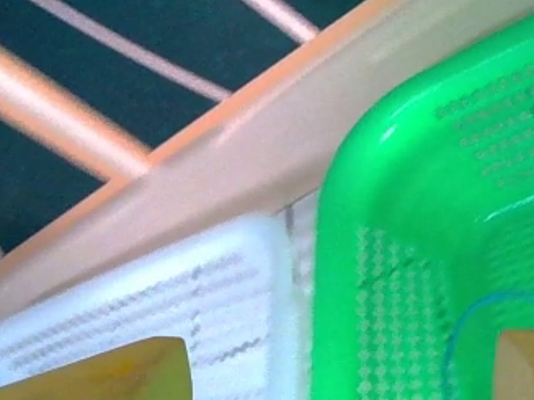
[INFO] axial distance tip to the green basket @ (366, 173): 9 in.
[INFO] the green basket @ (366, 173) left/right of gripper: Right.
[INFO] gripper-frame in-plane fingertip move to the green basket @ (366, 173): 1 in right, then 4 in down.
